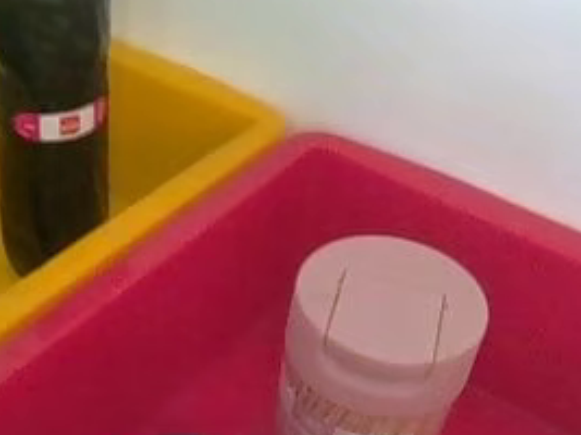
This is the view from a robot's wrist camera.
Looking through the camera, pixel (172,316) is about 25.7 centimeters away.
The distance from the camera to pixel (453,299) is 22.0 centimeters.
Out of pixel (27,416) and pixel (442,46), the one further from the camera is pixel (442,46).
The picture puts pixel (203,188) at a depth of 27.1 centimeters.
Seen from the camera, pixel (305,157) lies at a depth of 29.4 centimeters.
